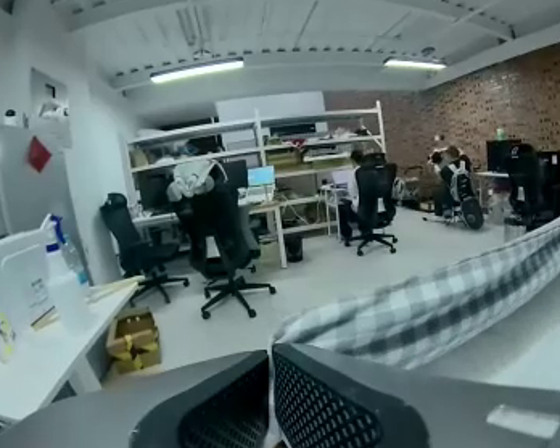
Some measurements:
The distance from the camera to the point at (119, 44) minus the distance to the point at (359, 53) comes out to -1.28 m.
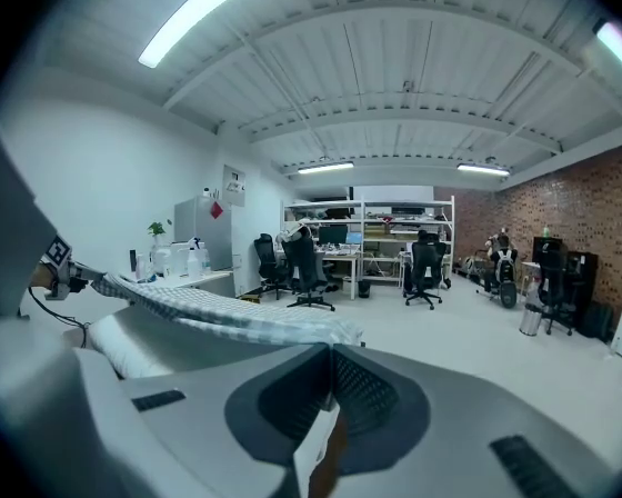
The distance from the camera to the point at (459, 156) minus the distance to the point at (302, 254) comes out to 0.40 m.
